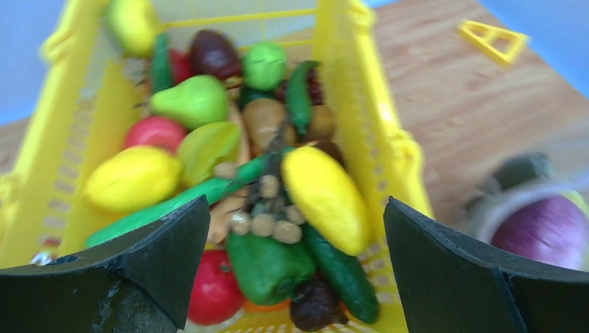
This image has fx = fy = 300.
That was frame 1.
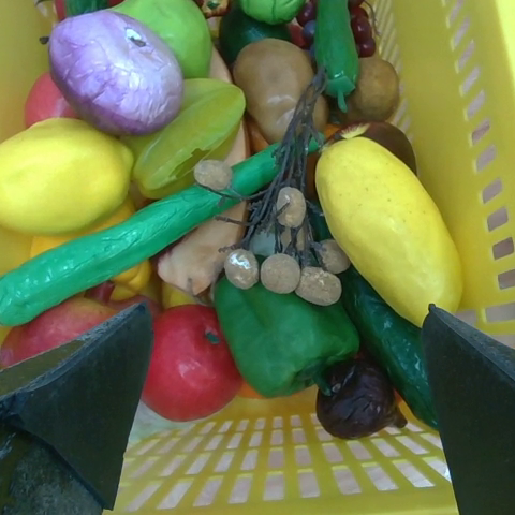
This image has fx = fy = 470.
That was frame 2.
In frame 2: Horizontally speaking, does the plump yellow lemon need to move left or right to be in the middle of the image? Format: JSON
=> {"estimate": "right"}
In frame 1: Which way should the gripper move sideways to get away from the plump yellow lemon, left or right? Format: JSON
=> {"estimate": "right"}
